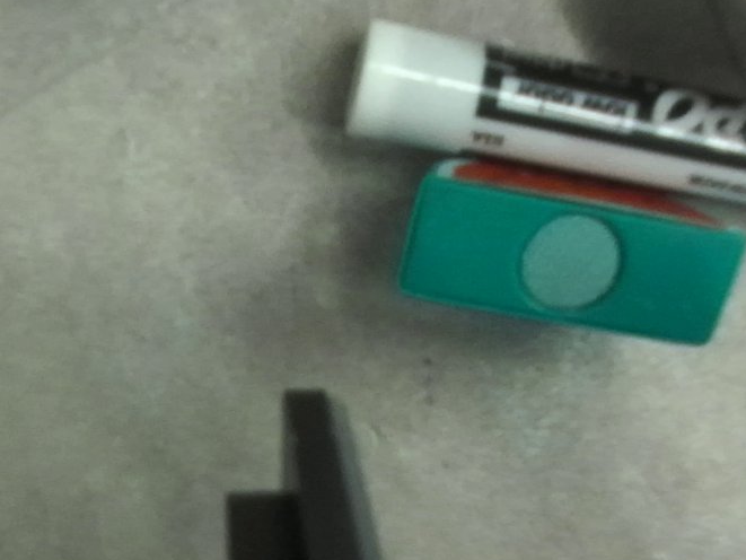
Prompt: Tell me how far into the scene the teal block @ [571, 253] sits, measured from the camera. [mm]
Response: 191mm

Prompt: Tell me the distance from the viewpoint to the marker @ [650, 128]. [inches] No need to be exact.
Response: 7in

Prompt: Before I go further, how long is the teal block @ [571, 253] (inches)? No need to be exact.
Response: 2in

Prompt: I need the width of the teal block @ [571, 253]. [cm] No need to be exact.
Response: 2cm

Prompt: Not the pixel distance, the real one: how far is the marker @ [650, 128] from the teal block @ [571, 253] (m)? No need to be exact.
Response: 0.02m

